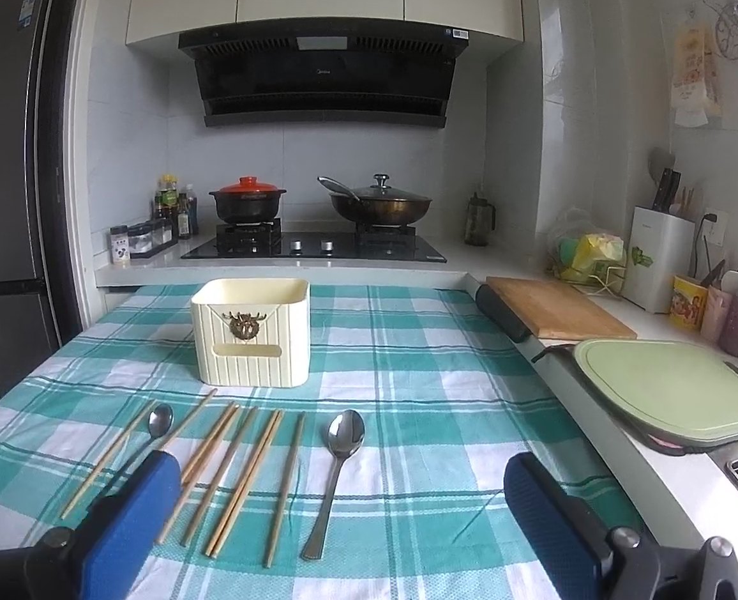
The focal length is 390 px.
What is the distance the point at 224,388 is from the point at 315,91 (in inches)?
43.28

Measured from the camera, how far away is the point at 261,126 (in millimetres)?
1385

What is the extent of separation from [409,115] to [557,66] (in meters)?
0.577

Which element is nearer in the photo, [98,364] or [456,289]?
[98,364]

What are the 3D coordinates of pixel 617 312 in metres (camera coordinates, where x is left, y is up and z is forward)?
(-0.573, -0.016, 0.772)

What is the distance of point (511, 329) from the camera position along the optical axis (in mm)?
683

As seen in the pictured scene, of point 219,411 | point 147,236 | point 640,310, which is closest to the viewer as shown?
point 219,411

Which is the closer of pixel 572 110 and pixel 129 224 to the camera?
pixel 572 110

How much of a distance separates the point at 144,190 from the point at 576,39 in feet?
5.003

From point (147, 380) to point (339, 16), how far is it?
1089 mm

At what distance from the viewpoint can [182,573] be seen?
0.773ft

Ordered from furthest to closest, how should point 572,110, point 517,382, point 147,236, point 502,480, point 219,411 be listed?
point 147,236 > point 572,110 > point 517,382 > point 219,411 > point 502,480

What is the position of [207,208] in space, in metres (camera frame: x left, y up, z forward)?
(0.640, 0.379, 1.461)

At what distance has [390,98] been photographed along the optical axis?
50.10 inches

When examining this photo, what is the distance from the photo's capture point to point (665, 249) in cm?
74.5

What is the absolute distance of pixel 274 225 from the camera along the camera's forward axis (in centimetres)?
125.7

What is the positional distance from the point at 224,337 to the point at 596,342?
56.7 cm

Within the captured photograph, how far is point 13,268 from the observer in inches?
33.10

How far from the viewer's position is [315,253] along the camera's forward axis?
43.45 inches

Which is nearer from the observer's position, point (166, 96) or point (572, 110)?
point (572, 110)

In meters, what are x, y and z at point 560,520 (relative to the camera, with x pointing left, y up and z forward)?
(-0.047, -0.050, 0.074)

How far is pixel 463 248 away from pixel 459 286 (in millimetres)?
366

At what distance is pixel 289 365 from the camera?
0.529 metres
